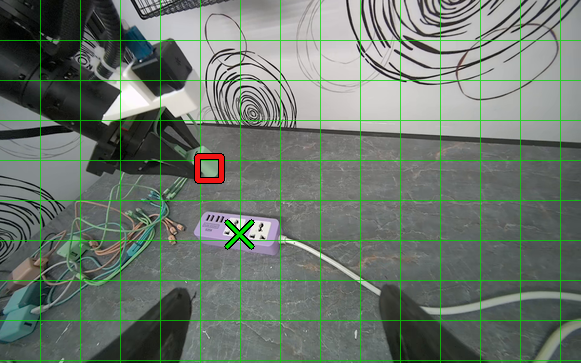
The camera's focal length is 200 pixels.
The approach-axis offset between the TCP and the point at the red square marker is 0.18 m.
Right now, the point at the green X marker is 0.27 m from the gripper tips.
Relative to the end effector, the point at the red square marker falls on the left.
